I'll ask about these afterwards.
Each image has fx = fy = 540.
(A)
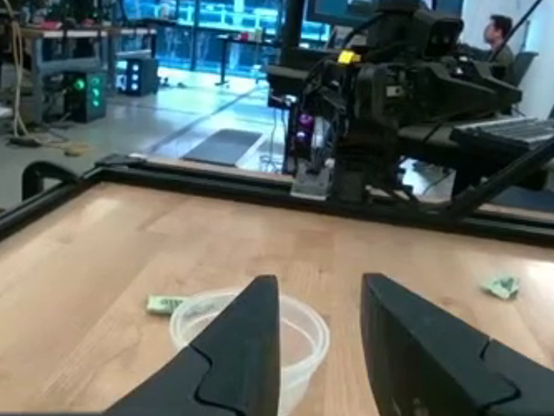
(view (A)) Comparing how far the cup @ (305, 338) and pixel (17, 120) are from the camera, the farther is pixel (17, 120).
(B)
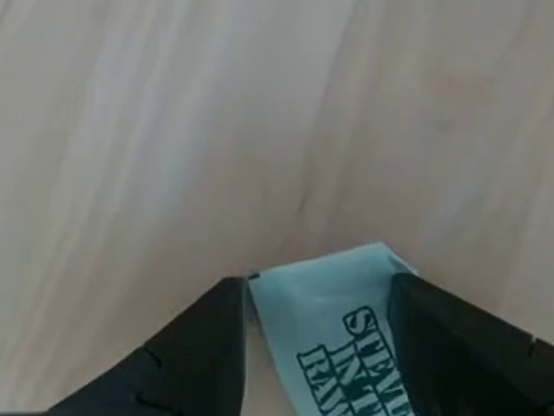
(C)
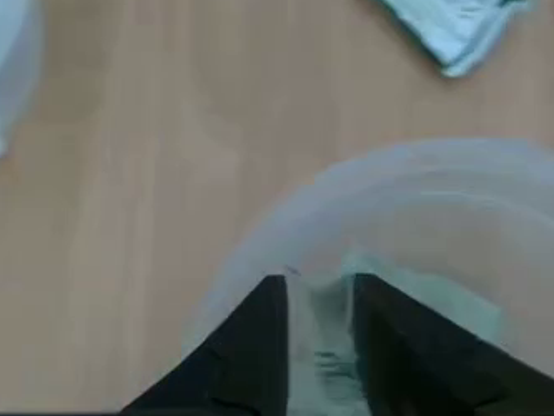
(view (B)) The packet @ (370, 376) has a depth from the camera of 10.8 cm.
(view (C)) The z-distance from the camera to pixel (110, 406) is 14.3 cm.
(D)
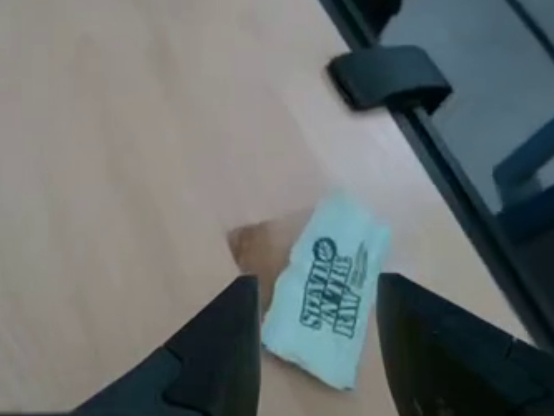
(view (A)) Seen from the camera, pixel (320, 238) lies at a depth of 67.5 cm.
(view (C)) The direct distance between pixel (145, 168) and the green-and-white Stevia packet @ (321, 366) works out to 7.5 cm.
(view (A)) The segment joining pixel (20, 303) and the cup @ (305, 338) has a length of 24.8 cm.
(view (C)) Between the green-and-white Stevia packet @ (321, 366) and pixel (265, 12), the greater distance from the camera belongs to pixel (265, 12).
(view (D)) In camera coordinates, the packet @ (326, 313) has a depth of 16.4 cm.
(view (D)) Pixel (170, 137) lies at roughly 18.2 cm from the camera.
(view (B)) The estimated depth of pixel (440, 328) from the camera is 8.4 cm.
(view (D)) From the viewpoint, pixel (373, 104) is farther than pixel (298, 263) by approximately 4.9 cm.
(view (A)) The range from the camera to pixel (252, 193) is 78.2 cm.
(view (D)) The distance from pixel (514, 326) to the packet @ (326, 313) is 7.1 cm.
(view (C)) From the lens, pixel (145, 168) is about 15.8 cm away.
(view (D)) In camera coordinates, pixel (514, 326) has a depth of 18.6 cm.
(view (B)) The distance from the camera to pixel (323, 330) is 10.7 cm.
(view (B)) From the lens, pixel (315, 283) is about 10.7 cm away.
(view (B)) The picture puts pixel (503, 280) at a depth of 11.2 cm.
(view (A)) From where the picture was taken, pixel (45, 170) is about 71.9 cm away.
